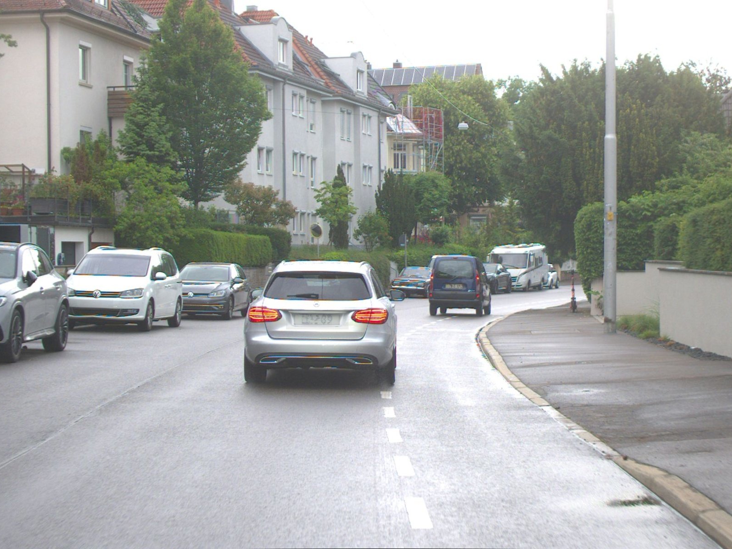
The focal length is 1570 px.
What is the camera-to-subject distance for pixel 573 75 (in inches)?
2119

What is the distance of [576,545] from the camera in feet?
26.3

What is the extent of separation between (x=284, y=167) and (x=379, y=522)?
212 ft

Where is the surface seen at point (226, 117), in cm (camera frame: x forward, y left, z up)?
(5597, 497, 558)

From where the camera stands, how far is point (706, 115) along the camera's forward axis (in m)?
53.2

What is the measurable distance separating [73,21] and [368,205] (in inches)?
890

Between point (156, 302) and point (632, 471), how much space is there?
2122cm

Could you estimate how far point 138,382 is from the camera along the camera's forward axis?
17763 millimetres

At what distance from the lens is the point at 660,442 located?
1228 centimetres

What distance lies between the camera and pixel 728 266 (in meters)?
23.9

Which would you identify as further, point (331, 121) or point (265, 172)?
point (331, 121)

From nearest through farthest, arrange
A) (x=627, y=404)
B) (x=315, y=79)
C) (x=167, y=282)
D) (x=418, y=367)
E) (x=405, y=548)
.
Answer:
(x=405, y=548), (x=627, y=404), (x=418, y=367), (x=167, y=282), (x=315, y=79)

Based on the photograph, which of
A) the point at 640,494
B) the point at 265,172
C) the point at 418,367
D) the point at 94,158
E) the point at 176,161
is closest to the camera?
the point at 640,494

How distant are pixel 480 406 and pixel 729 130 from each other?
37.3m

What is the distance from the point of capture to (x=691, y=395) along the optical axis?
15704 mm

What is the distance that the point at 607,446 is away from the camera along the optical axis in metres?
11.9

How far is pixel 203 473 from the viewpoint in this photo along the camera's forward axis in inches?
408

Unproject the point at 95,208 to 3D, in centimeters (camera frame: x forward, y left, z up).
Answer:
(4989, 861, 208)

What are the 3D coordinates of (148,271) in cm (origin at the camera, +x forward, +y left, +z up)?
(3139, 435, 5)

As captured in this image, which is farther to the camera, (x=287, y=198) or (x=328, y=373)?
(x=287, y=198)

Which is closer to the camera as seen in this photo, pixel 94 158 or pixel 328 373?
pixel 328 373

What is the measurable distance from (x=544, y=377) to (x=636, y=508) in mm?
9847

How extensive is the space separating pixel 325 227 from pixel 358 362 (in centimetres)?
5307
